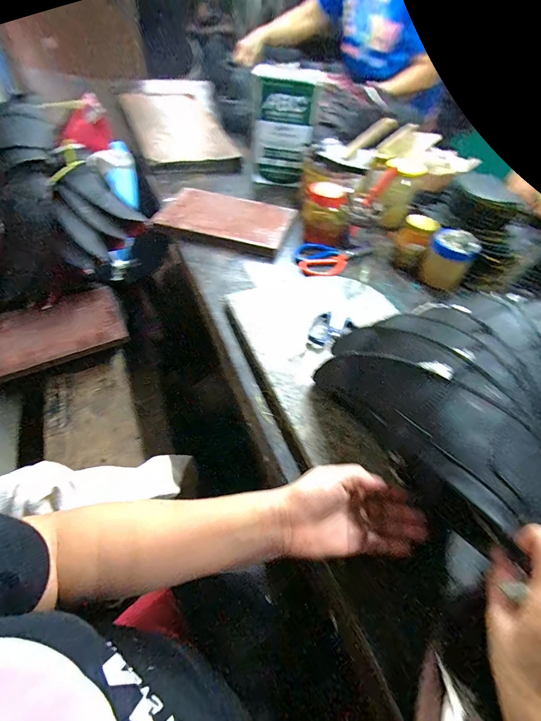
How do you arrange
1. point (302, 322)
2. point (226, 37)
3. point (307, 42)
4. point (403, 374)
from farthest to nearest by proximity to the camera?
point (226, 37)
point (307, 42)
point (302, 322)
point (403, 374)

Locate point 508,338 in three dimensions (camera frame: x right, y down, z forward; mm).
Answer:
(235, -22, 322)

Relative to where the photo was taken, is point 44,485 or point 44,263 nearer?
point 44,485

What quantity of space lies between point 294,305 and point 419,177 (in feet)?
1.47

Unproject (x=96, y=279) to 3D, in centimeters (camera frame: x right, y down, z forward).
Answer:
(-45.7, -21.2, 85.7)

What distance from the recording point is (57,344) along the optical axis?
0.72 m

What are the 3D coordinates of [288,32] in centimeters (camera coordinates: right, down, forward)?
(6.9, -125.4, 124.7)

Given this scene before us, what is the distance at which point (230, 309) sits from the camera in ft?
1.78

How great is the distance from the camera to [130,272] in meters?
0.89

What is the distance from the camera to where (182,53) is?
1.98m

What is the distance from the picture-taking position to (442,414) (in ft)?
0.94

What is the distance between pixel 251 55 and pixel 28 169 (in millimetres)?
981

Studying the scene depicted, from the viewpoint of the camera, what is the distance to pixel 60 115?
0.75 m

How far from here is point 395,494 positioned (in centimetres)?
34.7

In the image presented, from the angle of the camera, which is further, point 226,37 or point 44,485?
point 226,37

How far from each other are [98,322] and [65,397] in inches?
7.24

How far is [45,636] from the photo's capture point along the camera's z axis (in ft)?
0.65

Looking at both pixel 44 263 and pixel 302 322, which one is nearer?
pixel 302 322

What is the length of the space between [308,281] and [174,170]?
1.762ft

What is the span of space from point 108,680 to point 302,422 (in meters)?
0.28

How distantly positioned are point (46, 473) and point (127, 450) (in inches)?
9.88

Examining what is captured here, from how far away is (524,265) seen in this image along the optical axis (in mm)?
691

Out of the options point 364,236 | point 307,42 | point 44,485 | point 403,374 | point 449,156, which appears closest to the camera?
point 403,374
